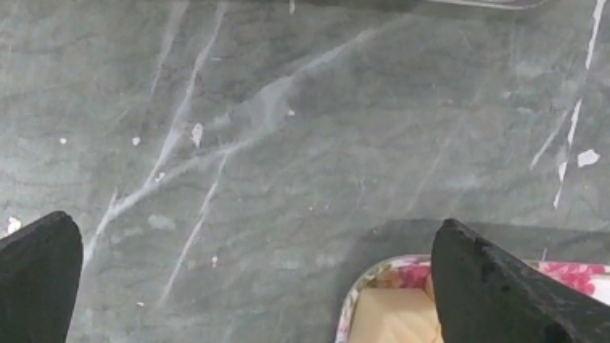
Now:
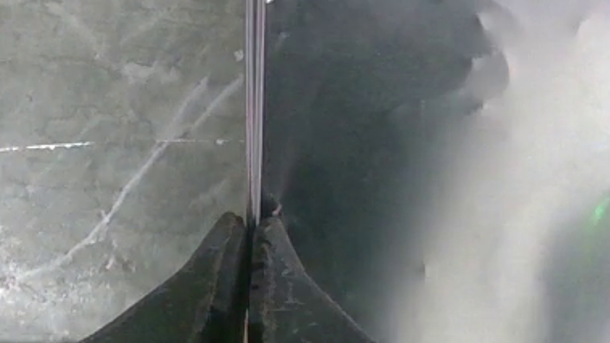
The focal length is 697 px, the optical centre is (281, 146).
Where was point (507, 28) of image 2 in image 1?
out of view
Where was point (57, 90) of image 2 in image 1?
out of view
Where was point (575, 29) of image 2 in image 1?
out of view
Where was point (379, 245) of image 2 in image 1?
out of view
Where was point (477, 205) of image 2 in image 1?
out of view
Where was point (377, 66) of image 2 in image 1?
out of view
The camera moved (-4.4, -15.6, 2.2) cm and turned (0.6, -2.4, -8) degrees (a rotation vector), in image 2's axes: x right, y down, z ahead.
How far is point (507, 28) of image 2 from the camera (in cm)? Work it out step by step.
In image 1: out of view, so can't triangulate
Depth ≈ 15.0 cm
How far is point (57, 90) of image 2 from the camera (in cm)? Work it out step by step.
In image 1: out of view, so can't triangulate
Depth ≈ 16.2 cm
